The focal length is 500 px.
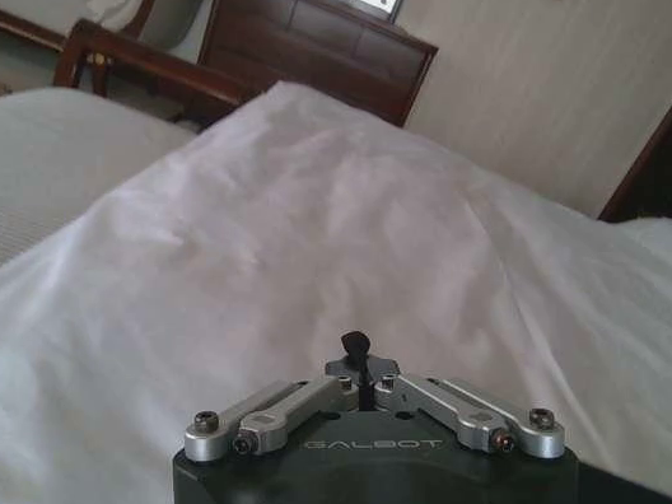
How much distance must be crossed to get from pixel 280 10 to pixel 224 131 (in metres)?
2.036

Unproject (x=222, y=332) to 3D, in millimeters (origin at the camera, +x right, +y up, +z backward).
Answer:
(-69, -49, -303)

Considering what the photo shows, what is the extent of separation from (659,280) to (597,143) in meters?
2.673

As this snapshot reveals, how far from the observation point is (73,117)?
1.004 metres

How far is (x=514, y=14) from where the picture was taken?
9.651ft

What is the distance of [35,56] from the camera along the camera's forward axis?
272.9 cm

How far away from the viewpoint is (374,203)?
25.95 inches

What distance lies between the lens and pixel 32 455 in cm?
19.5

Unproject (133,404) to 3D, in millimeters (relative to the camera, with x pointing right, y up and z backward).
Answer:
(-96, -72, -234)

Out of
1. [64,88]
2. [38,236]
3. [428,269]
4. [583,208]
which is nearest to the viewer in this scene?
[428,269]

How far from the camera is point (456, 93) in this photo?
3129mm

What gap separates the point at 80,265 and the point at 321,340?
17.0 centimetres

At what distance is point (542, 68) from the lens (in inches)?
120.26

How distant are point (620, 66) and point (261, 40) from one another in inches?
84.86

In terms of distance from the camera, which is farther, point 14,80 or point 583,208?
point 583,208

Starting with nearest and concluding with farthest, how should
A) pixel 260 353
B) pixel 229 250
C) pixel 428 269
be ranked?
pixel 260 353 → pixel 229 250 → pixel 428 269

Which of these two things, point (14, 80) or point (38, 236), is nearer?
point (38, 236)

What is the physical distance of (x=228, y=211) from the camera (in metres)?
0.485

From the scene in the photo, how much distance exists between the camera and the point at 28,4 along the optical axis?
229.4cm

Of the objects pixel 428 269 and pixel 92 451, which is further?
pixel 428 269

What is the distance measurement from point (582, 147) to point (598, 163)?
0.166m

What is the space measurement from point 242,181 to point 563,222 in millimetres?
740

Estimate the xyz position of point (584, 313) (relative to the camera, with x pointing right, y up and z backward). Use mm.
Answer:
(297, -74, -600)
